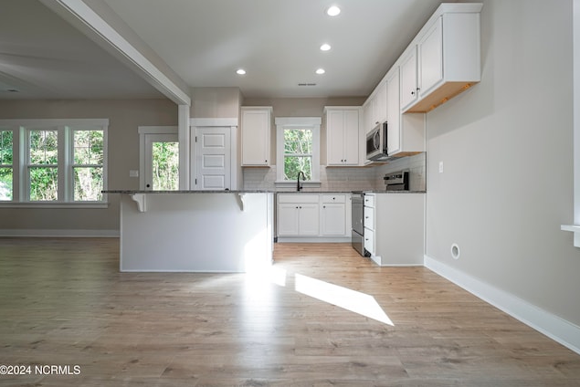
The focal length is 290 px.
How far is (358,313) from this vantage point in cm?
195

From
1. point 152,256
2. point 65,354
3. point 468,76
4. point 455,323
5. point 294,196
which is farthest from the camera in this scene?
point 294,196

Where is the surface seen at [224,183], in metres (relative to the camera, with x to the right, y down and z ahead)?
(-1.13, -0.17, 4.95)

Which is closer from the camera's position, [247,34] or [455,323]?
[455,323]

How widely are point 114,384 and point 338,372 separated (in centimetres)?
96

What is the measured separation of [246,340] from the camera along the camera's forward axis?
1590 millimetres

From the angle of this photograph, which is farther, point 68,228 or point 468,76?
point 68,228

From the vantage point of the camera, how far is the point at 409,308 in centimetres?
204

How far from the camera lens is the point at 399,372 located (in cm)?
130

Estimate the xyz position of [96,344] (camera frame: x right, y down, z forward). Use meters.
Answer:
(-1.04, 0.81, 1.56)

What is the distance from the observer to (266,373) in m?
1.30

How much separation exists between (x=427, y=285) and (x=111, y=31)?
12.6ft

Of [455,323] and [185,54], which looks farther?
[185,54]

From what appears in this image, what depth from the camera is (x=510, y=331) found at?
170 cm

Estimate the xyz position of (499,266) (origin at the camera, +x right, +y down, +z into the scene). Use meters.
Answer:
(1.52, 0.53, 2.10)

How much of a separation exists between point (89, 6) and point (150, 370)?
2.89 metres

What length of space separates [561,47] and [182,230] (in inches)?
127

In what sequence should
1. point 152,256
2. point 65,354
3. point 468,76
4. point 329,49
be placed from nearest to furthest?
point 65,354 < point 468,76 < point 152,256 < point 329,49

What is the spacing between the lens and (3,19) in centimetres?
309

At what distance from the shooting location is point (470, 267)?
2438mm

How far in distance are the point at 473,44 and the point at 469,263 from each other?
5.94 ft

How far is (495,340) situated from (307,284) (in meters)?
1.40

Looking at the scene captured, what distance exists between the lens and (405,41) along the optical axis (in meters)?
3.45
